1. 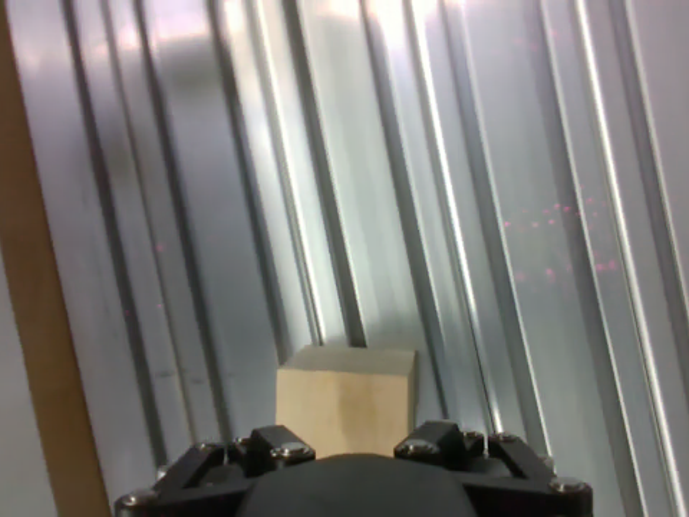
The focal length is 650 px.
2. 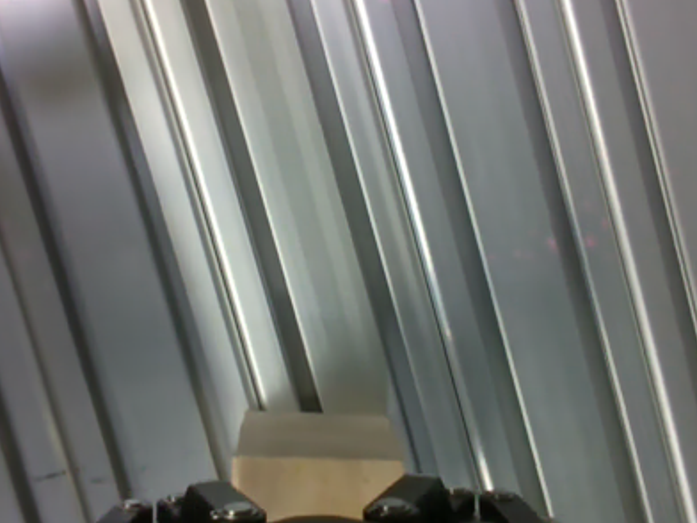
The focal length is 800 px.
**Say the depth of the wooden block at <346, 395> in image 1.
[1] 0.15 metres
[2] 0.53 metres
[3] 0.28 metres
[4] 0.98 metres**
[3] 0.28 metres

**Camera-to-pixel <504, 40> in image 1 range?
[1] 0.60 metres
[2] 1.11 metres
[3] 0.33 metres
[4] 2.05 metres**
[3] 0.33 metres

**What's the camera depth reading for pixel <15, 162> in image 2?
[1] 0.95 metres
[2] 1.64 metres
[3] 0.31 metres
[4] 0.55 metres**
[3] 0.31 metres

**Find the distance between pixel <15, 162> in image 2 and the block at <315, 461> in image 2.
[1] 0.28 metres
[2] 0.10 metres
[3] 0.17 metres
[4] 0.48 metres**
[3] 0.17 metres

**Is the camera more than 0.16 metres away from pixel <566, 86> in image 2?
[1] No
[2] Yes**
[2] Yes

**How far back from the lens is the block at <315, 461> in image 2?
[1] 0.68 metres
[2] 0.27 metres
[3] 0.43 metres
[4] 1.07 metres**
[2] 0.27 metres

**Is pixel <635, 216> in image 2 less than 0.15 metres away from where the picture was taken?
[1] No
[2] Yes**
[1] No

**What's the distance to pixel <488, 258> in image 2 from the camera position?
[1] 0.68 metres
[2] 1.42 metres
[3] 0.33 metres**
[3] 0.33 metres

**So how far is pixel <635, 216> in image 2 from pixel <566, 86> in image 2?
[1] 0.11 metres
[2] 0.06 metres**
[2] 0.06 metres

